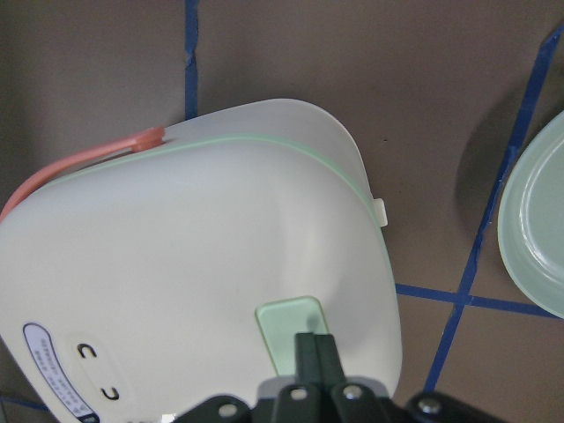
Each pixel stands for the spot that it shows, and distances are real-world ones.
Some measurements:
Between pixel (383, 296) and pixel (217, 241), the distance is 3 inches.
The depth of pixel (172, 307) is 6 inches.
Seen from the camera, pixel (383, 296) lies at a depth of 7 inches.
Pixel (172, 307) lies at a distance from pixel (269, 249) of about 2 inches.
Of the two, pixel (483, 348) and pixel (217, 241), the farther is pixel (483, 348).
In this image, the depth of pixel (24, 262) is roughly 6 inches.
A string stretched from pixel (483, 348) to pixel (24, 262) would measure 14 inches.
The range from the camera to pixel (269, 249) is 6 inches.
